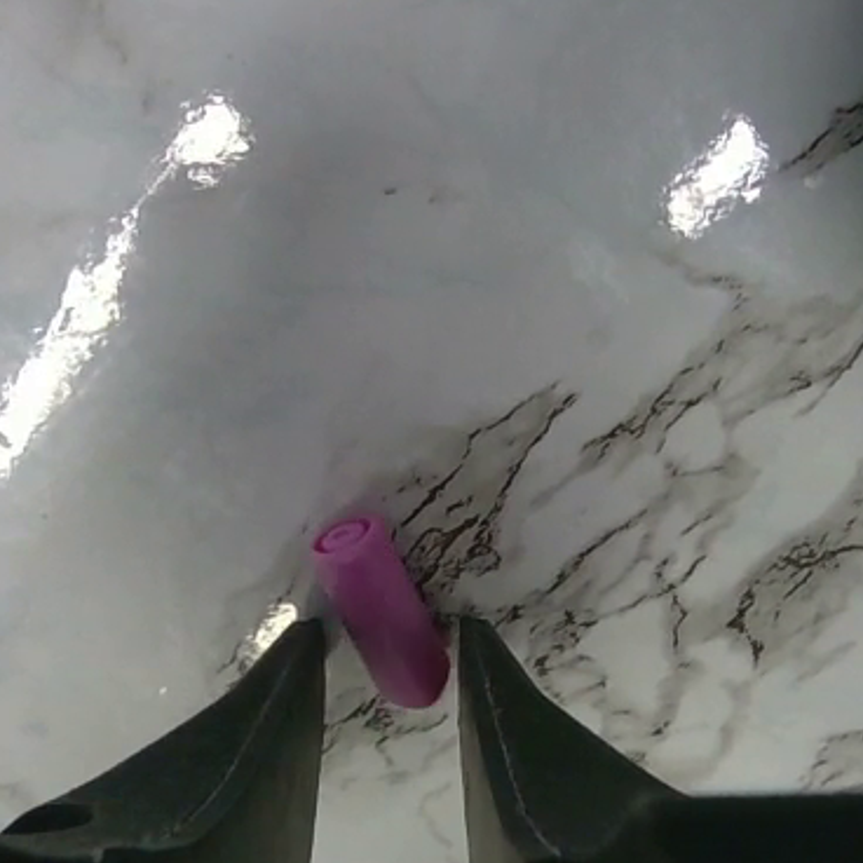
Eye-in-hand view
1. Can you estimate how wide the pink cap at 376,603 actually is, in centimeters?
Side to side, the width of the pink cap at 376,603 is about 1.3 cm.
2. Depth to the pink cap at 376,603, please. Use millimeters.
Looking through the camera, the pink cap at 376,603 is about 141 mm away.
